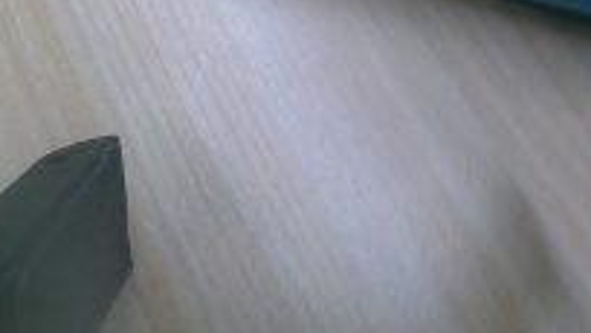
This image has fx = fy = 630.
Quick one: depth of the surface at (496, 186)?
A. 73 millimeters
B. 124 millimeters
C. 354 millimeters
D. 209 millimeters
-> B.
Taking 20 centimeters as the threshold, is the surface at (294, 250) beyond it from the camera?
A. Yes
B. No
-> B.
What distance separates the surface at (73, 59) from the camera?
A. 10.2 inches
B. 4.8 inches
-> B.
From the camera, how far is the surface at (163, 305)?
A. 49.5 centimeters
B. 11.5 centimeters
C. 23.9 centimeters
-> B.
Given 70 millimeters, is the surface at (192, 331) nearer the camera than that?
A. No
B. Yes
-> A.
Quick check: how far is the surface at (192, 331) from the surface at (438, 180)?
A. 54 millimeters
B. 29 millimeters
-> A.
